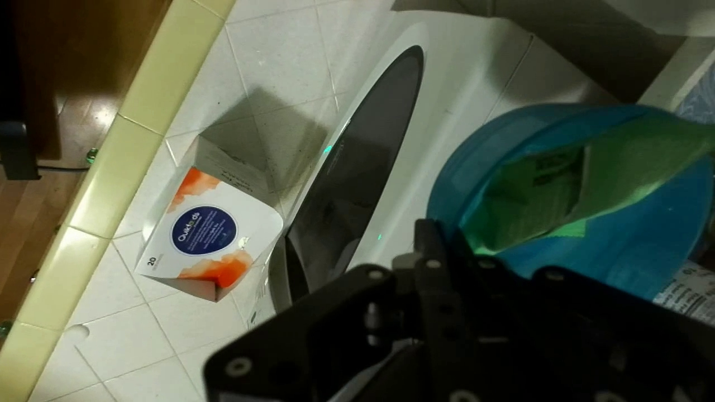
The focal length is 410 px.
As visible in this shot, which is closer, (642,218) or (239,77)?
(642,218)

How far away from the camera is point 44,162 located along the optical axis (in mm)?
1269

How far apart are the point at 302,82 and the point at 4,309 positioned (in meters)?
1.532

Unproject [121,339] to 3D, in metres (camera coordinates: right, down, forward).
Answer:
(-0.343, 0.196, 0.589)

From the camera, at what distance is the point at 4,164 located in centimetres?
112.4

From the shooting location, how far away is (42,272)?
1.697 ft

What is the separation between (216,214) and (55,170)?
1171 millimetres

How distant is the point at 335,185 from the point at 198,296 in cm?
23.2

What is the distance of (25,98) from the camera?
1.182 meters

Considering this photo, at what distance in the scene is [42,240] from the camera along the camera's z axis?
1.351 meters

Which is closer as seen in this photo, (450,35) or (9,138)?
(450,35)

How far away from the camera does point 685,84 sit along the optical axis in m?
0.245

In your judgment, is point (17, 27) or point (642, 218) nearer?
point (642, 218)

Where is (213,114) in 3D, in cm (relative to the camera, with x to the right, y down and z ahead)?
(-18.0, -10.9, 50.3)

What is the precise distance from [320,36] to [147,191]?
0.291m

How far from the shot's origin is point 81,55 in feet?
3.917

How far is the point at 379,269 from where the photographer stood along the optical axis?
12.3 cm

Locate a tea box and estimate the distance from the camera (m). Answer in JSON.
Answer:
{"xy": [209, 229], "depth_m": 0.441}
